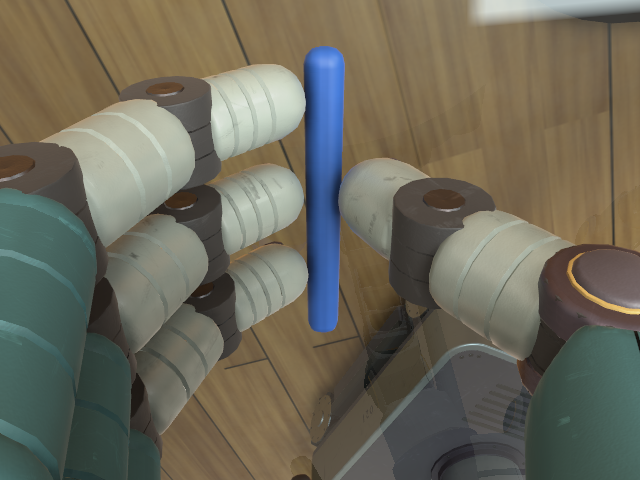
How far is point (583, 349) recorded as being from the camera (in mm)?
113

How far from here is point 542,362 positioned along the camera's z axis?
13.6 cm

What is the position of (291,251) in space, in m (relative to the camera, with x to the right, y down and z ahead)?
(-0.012, 0.005, 0.216)

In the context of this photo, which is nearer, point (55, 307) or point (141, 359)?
point (55, 307)

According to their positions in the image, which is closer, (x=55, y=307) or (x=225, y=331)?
(x=55, y=307)

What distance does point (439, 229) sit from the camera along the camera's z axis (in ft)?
0.503

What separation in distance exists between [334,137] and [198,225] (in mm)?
59

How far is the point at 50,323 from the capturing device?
8.3cm

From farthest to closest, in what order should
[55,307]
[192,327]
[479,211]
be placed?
[192,327] > [479,211] > [55,307]

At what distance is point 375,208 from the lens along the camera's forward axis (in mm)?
177

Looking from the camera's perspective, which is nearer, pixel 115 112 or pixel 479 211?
pixel 115 112

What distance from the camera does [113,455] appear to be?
10.7 cm

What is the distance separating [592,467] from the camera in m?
0.092

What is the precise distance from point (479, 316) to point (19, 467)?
11.5cm

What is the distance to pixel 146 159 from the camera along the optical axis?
0.132 m

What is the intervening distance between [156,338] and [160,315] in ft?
0.084

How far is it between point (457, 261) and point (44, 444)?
0.111 metres

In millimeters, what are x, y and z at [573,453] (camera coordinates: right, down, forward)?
(46, 38, 96)

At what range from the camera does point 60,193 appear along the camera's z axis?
0.354ft

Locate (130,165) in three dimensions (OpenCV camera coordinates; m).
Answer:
(-0.045, -0.018, 0.128)

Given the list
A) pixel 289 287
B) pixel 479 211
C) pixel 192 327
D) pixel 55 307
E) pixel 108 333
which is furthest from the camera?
pixel 289 287

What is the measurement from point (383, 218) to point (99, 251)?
0.088 metres

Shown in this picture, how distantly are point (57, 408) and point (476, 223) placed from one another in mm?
116
